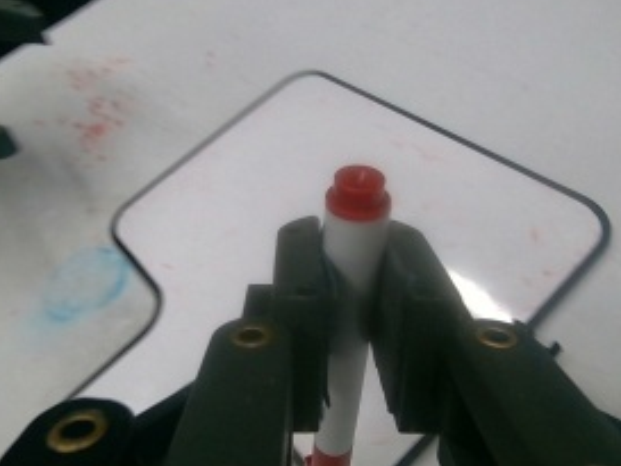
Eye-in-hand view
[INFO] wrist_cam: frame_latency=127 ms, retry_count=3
How far is the marker at (355, 217) from me, looking through this camera in meters?
Answer: 0.085 m from the camera.
What's the straight distance from the marker at (355, 217) over to the whiteboard at (280, 167) in meters?
Answer: The distance is about 0.185 m.
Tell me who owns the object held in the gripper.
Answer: I can't tell who owns it from the photo.
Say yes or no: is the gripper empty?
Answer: No, it isn't.
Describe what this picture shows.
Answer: A dark robot gripper holds a white marker with red ends above a white surface with a dark-outlined board and some red and blue smudges.
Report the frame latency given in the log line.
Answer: 127 ms
Estimate depth: the spot at (510, 173). (Unit: meters)
Answer: Looks like 0.225 m.
Could you estimate how far the whiteboard at (280, 167) is from the camera in meters?
Answer: It's about 0.266 m away.
